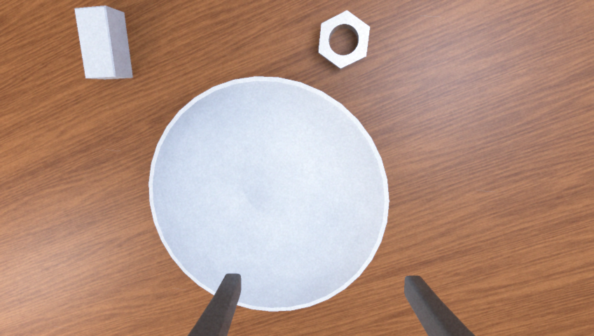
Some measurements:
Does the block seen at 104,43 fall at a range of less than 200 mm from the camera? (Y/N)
N

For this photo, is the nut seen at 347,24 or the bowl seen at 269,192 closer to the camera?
nut

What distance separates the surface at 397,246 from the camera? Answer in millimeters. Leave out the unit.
337

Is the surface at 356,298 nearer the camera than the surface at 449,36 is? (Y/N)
N

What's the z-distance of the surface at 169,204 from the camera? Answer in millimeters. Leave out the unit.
298

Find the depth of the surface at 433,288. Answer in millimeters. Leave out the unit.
342

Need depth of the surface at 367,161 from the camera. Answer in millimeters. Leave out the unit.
282

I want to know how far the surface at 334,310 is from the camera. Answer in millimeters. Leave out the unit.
359

